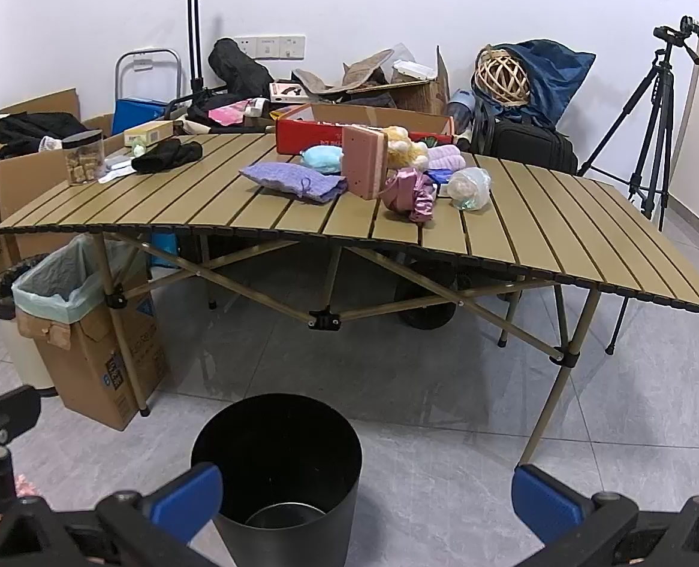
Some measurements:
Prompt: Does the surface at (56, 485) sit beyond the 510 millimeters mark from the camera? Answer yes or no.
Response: Yes.

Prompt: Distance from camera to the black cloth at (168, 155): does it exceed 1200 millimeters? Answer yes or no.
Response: No.

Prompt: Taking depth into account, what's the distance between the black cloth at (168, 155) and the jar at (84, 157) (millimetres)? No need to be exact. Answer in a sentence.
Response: From the black cloth at (168, 155) to the jar at (84, 157) it is 179 millimeters.

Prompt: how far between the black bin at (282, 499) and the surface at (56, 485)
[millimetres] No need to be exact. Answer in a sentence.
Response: In the real scene, the black bin at (282, 499) and the surface at (56, 485) are separated by 498 millimeters, point to point.

